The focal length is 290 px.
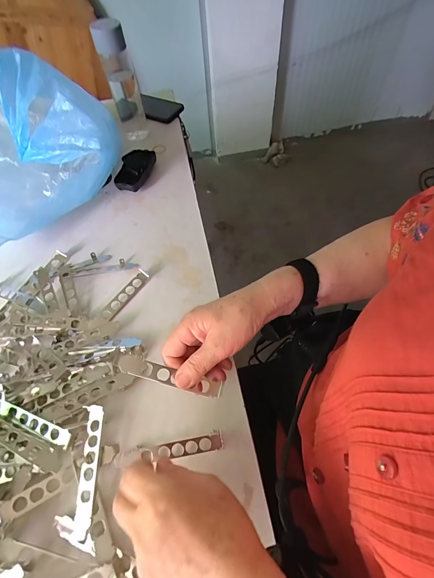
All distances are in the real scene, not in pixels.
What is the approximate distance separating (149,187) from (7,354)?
1.190 feet

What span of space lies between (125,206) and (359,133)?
4.961 ft

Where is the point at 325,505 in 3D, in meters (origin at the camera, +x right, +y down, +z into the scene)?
(0.103, 0.207, 0.279)

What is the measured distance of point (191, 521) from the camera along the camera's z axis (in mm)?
205

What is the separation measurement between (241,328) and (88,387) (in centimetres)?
21.4

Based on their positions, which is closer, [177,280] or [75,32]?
[177,280]

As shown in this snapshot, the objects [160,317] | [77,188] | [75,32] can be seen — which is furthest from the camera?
[75,32]

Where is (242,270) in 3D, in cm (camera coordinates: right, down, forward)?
(11.5, -8.6, 134.9)

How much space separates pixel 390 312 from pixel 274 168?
1.562 metres

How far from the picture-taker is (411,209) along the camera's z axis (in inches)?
13.10

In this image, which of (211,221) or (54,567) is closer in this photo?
(54,567)

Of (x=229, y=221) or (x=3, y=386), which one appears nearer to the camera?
(x=3, y=386)

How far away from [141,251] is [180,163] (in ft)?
0.722

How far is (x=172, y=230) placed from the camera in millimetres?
511

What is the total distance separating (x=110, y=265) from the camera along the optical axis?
1.543ft

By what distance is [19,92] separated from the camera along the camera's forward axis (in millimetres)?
430

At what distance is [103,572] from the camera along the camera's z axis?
0.866 feet

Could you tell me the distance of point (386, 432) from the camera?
189mm

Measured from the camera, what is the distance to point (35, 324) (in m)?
0.406

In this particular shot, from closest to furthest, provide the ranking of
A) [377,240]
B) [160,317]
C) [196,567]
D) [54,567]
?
1. [196,567]
2. [54,567]
3. [377,240]
4. [160,317]

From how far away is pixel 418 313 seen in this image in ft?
0.632

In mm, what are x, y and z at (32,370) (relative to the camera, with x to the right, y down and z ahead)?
(-235, 104, 373)

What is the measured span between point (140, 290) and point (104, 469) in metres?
0.230
